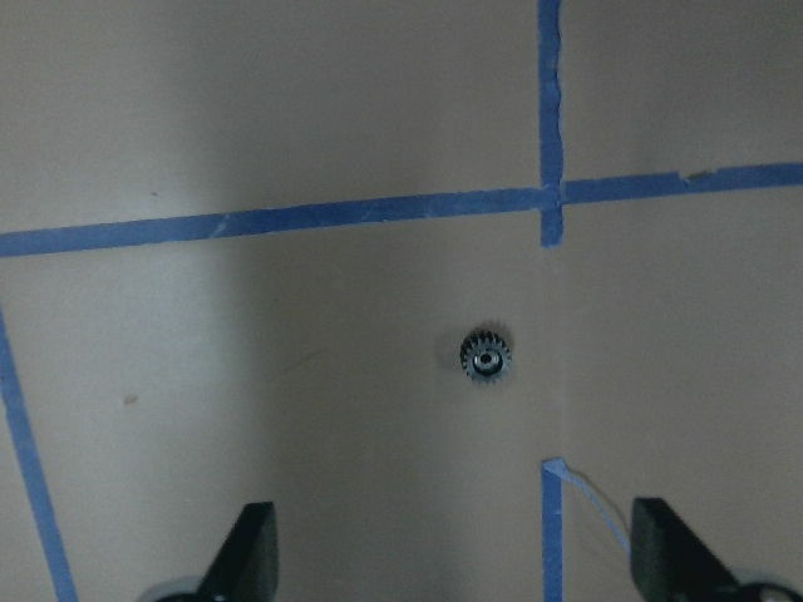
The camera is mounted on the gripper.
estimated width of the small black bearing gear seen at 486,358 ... 2.2 cm
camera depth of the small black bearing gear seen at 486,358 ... 26.3 cm
